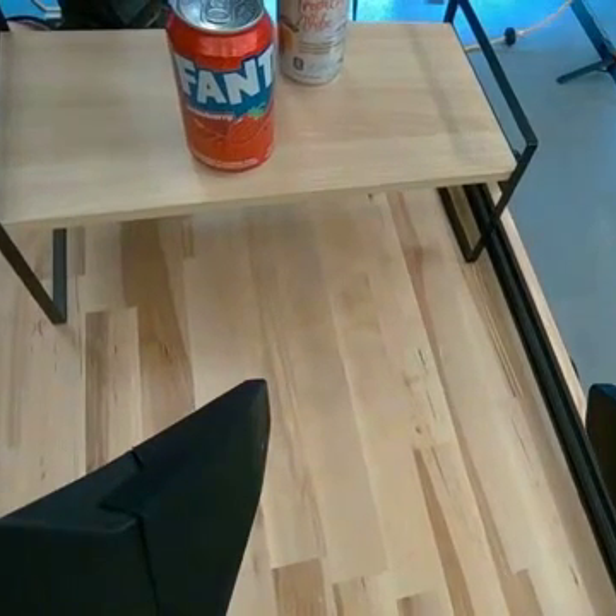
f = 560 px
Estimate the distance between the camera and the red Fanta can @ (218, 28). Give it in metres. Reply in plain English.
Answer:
The z-distance from the camera to the red Fanta can is 0.322m.
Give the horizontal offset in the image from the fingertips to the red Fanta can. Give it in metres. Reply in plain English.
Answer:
The off-center distance of the red Fanta can from the gripper centerline is 0.112m to the left.
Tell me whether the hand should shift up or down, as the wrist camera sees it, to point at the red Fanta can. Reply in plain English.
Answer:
As shown by the wrist cam, the gripper reaches the red Fanta can in aim by moving up.
